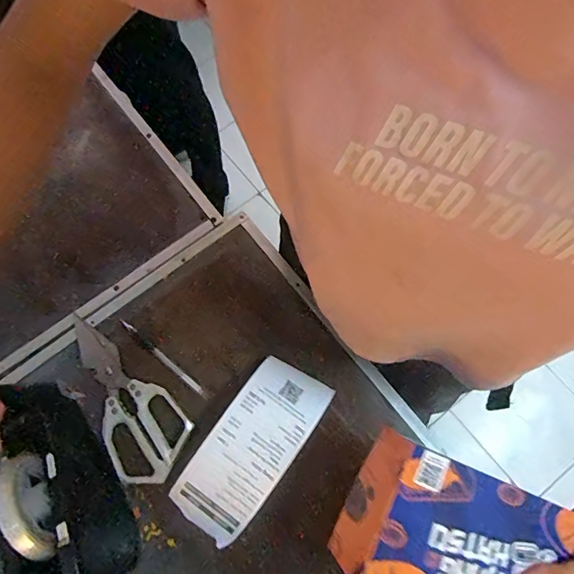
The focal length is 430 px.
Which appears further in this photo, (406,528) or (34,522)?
(34,522)

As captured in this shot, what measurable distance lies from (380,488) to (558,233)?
230 mm

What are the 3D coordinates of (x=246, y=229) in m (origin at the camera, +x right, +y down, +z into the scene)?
(-0.050, -0.070, 0.528)

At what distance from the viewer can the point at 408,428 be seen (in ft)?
1.479

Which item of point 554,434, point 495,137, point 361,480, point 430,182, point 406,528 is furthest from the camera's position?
point 554,434

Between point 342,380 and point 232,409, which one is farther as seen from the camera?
point 342,380

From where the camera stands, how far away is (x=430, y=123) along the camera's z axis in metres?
0.190

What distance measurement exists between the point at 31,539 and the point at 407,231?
0.389 m

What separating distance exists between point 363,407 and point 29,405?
1.160 ft

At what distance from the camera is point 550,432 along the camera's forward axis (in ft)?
1.374

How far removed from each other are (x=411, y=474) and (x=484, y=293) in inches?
6.10

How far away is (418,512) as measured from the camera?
12.52 inches

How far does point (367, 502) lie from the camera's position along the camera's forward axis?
333mm

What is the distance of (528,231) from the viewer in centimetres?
19.4

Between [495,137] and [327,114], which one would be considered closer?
[495,137]

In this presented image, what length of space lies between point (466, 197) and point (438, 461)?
8.30 inches

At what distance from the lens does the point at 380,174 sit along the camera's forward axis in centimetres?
21.1

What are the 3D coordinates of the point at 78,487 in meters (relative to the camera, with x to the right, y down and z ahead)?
(-0.202, 0.193, 0.420)

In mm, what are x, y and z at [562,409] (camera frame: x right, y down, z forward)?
(266, 118, 419)

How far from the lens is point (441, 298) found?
0.264 m

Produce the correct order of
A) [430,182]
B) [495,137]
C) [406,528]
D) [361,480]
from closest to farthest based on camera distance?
1. [495,137]
2. [430,182]
3. [406,528]
4. [361,480]

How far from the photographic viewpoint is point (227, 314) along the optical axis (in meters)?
0.504

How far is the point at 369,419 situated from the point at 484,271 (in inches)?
10.96
